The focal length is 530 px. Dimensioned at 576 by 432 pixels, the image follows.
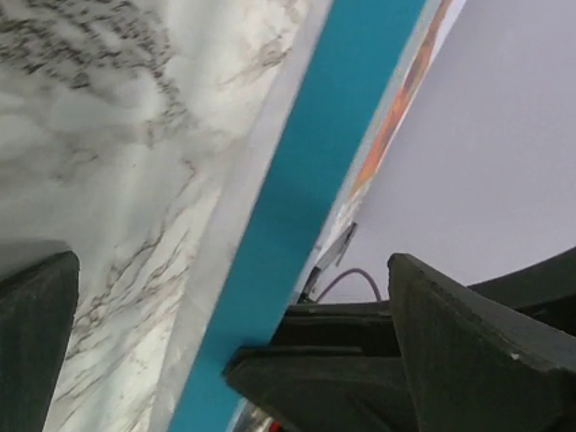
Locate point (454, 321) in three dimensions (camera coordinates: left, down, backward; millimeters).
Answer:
(-31, 20, -103)

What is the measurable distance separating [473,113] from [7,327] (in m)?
0.835

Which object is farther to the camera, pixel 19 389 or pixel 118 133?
pixel 118 133

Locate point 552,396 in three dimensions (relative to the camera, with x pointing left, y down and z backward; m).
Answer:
(-0.034, 0.023, -0.071)

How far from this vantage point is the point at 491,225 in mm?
886

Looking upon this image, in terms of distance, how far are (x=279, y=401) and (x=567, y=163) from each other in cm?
79.6

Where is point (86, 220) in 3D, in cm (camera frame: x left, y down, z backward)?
(5.7, 0.1, -14.6)

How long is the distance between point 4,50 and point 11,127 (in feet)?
0.056

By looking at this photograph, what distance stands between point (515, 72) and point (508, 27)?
2.62 inches

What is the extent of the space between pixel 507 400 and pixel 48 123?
10.2cm

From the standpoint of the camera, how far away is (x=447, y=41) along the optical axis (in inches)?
32.30

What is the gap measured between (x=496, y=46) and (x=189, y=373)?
0.785m

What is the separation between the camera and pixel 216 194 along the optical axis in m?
0.235

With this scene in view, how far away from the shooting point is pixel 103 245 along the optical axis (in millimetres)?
164

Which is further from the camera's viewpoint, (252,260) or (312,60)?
(252,260)

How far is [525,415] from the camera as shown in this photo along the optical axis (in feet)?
0.254

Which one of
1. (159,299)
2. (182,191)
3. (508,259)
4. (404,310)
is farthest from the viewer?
(508,259)

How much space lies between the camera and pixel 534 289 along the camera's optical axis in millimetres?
171

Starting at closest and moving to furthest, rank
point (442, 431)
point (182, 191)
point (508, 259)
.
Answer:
point (442, 431), point (182, 191), point (508, 259)

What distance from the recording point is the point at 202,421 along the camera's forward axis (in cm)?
18.0

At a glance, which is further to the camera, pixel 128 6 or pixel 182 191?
pixel 182 191

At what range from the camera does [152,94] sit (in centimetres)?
14.4

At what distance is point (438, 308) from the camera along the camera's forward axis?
11.2 centimetres
